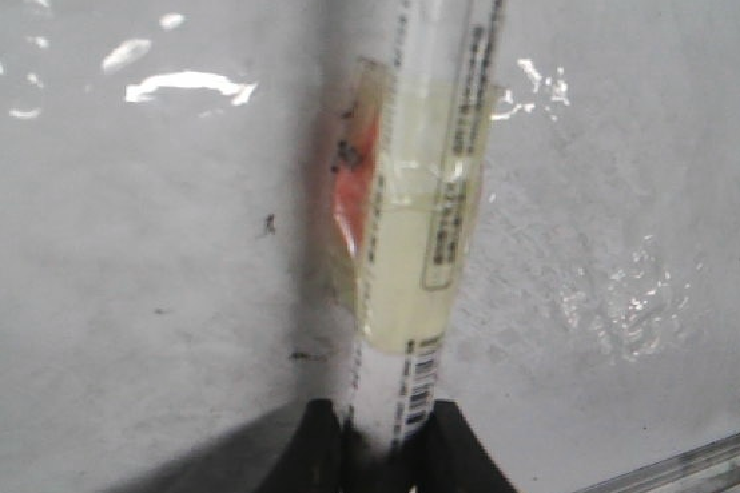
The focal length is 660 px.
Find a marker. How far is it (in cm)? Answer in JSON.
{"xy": [441, 95], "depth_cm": 8.3}
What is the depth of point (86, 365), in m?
0.10
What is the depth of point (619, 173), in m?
0.16
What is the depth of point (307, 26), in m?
0.10
